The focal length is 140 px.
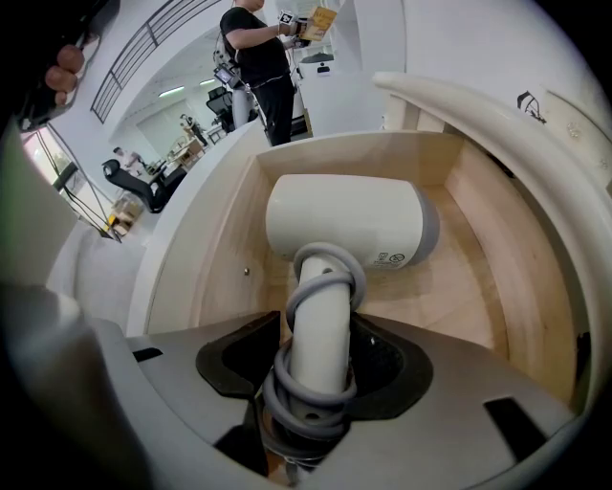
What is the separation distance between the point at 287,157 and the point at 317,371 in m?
0.184

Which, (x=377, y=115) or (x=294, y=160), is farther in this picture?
(x=377, y=115)

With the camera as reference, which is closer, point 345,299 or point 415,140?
point 345,299

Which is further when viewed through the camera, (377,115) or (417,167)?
(377,115)

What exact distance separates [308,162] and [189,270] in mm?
150

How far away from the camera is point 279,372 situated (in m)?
0.062

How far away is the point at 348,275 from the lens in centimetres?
8.1

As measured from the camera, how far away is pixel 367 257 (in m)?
0.091

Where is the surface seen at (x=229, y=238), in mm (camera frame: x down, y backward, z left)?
(-3, -96, 57)

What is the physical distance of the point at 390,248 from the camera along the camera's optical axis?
0.276 ft

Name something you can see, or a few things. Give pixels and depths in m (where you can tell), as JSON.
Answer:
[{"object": "hair dryer", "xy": [349, 230], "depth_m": 0.083}, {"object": "grey cord", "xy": [325, 278]}, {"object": "open drawer", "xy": [482, 221]}]

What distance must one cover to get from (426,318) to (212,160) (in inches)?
9.06

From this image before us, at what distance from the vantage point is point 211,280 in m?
0.076

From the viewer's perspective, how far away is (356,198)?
8.1cm

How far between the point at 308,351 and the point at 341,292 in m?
0.037

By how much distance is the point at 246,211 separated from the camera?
11.7 cm

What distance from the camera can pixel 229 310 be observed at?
8.4cm

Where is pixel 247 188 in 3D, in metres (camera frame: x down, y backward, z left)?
(-0.051, -0.122, 0.058)
